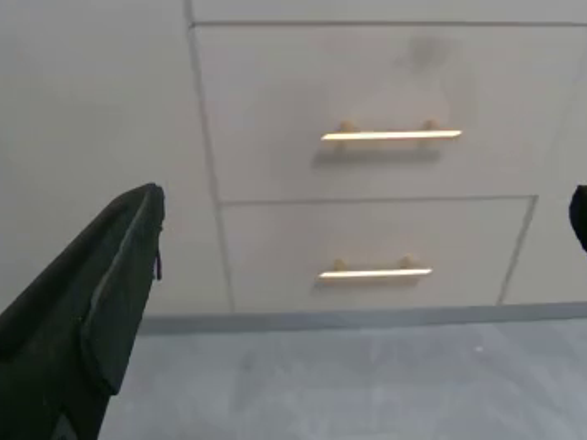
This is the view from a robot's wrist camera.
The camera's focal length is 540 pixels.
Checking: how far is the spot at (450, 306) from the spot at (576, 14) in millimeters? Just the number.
504

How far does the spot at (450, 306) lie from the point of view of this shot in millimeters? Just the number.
898

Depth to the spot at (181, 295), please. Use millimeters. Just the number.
818

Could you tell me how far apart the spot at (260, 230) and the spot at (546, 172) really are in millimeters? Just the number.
386

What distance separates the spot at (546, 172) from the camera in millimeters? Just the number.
691

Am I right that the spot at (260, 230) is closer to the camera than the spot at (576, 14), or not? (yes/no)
No.

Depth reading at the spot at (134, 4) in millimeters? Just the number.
533

